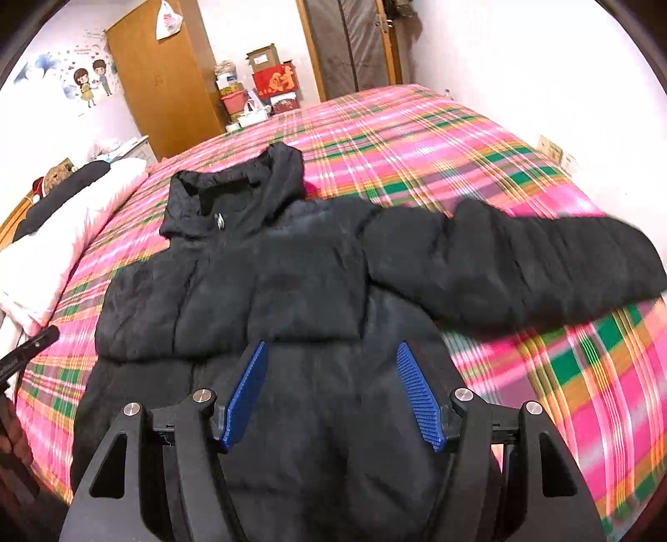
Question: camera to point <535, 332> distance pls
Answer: Roughly 18.9 cm.

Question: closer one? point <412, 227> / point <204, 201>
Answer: Point <412, 227>.

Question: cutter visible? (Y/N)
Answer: N.

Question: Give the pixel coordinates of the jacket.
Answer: <271, 284>

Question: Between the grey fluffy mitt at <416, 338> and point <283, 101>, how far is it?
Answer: No grey fluffy mitt visible.

